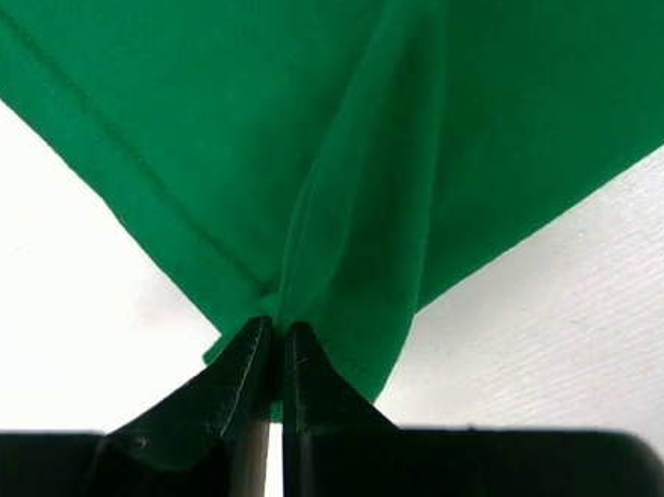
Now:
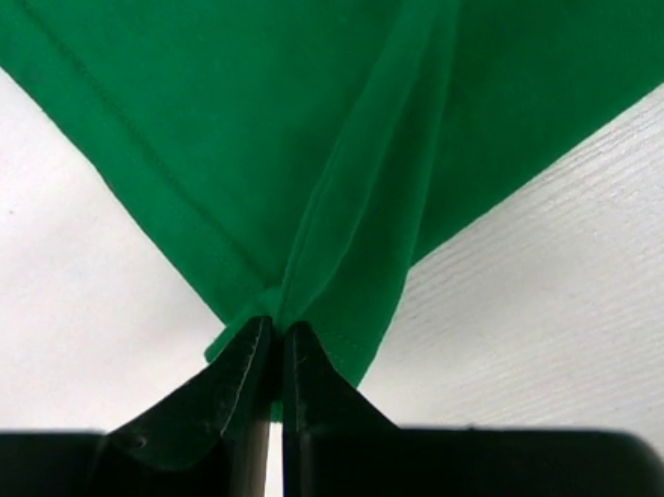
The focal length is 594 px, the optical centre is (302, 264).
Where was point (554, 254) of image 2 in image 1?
[584, 287]
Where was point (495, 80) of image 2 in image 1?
[524, 112]
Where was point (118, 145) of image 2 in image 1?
[126, 179]
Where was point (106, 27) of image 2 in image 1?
[110, 59]
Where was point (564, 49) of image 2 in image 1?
[599, 79]
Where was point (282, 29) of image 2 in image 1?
[296, 60]
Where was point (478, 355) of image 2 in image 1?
[503, 386]
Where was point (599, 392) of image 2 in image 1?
[629, 421]
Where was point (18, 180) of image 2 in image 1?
[24, 213]
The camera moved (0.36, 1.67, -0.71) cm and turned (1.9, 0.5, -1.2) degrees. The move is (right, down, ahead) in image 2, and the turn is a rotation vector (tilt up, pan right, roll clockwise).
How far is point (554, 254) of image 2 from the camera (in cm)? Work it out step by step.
In image 1: (584, 287)
Lens distortion: small
Without the rotation = (584, 287) rotated by (-1.9, -0.5, 1.2) degrees = (577, 312)
Parallax in y = 312 − 254 = 58 px
Pixels from centre = 312 − 264 = 48 px
Depth = (focal length × move down − pixels from centre × move ahead) ÷ parallax = (594 × 1.67 − 48 × (-0.71)) ÷ 58 = (991.98 − (-34.08)) ÷ 58 = 1026.06 ÷ 58 = 17.7 cm
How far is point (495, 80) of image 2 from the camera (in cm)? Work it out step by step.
In image 1: (524, 112)
Lens distortion: small
Without the rotation = (524, 112) rotated by (-1.9, -0.5, 1.2) degrees = (519, 138)
Parallax in y = 138 − 80 = 58 px
Pixels from centre = 138 − 264 = -126 px
Depth = (focal length × move down − pixels from centre × move ahead) ÷ parallax = (594 × 1.67 − (-126) × (-0.71)) ÷ 58 = (991.98 − 89.46) ÷ 58 = 902.52 ÷ 58 = 15.6 cm
